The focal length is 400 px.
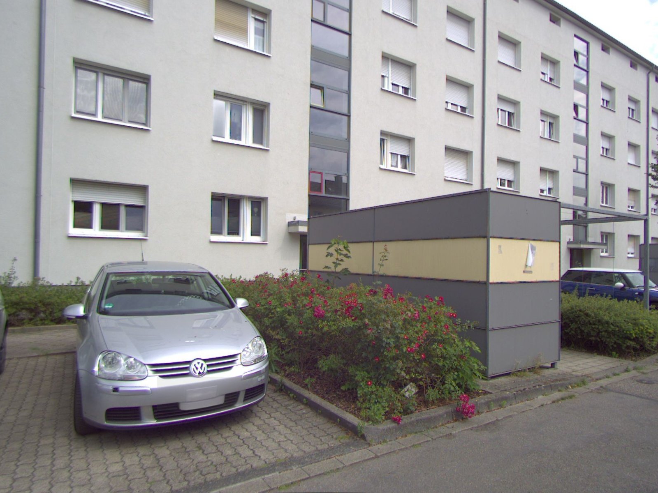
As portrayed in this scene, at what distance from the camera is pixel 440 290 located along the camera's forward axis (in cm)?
552

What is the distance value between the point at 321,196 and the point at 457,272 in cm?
1142

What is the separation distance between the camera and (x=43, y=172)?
9.38m

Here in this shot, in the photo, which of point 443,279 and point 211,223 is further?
point 211,223

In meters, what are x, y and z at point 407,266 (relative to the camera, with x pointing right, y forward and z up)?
(1.18, 6.08, -0.30)

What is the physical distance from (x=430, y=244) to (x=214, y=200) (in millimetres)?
10357

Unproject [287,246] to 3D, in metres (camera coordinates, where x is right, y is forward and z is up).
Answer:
(-1.30, 12.76, 0.00)

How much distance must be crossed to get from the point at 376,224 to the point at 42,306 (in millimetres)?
6754

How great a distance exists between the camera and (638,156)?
26451 millimetres

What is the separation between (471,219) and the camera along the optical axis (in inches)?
203

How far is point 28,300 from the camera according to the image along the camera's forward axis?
7.80 metres

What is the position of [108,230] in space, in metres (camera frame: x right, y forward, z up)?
(-5.63, 10.33, 0.40)

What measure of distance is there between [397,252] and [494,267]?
1583mm

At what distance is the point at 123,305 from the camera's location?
5.24 m

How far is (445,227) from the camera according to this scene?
547cm

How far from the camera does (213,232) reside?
11790 millimetres

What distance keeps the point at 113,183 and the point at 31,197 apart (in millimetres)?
1776

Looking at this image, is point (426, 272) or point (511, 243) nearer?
point (511, 243)

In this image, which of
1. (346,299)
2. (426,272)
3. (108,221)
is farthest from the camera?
(108,221)

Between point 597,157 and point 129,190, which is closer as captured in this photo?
point 129,190

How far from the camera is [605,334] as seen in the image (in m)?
6.68

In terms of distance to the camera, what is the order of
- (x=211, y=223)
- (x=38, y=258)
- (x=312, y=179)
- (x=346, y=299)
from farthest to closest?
(x=312, y=179)
(x=211, y=223)
(x=38, y=258)
(x=346, y=299)

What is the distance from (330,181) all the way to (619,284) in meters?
9.72
